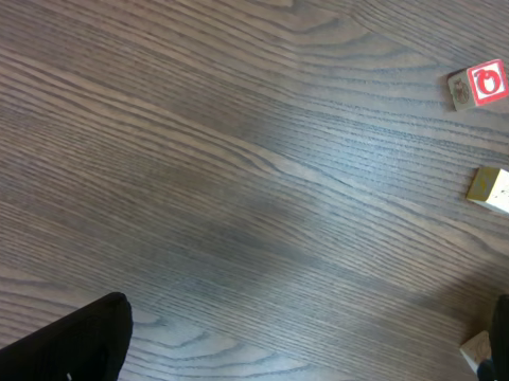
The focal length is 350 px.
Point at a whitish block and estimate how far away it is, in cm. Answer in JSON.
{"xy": [498, 189], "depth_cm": 27.2}
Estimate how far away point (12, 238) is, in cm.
26.9
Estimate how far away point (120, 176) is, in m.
0.27
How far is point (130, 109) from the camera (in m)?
0.27
